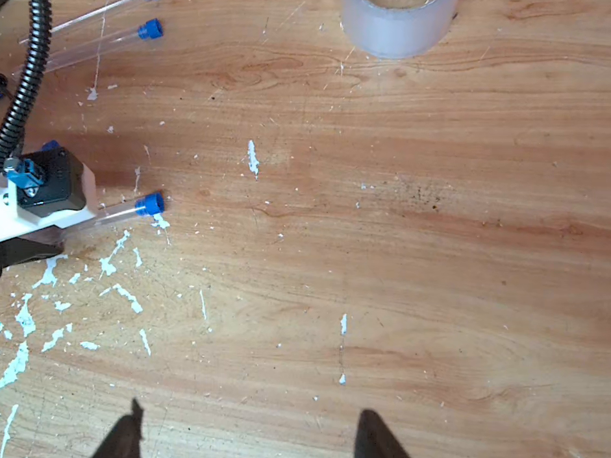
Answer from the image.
For this image, determine the depth of the surface at x=289, y=309. Give it in centimeters. Answer: In this image, the depth of the surface at x=289, y=309 is roughly 32.3 cm.
Find the distance between the surface at x=180, y=131 and the camera. Give it in centimeters. Answer: The surface at x=180, y=131 lies at roughly 36.5 cm from the camera.
distance the surface at x=289, y=309 and the surface at x=10, y=226
Give it in centimeters. Answer: The distance of the surface at x=289, y=309 from the surface at x=10, y=226 is about 19.2 cm.
Please report the distance between the lens and the surface at x=114, y=218. Give it in centimeters. Answer: The distance from the camera to the surface at x=114, y=218 is 34.8 cm.
